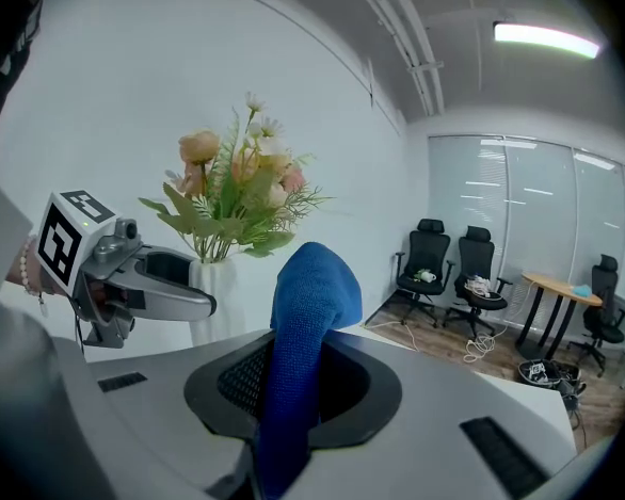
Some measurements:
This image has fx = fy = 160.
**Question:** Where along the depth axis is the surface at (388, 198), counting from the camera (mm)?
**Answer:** 1481 millimeters.

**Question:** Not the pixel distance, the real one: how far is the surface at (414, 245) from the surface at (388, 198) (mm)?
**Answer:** 897 millimeters.

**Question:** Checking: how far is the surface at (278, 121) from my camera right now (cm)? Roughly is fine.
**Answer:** 54 centimeters.

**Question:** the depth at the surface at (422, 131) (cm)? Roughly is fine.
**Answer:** 178 centimeters.

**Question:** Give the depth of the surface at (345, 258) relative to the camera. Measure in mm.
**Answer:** 1041 millimeters.

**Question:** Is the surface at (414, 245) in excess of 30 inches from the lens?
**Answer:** Yes.

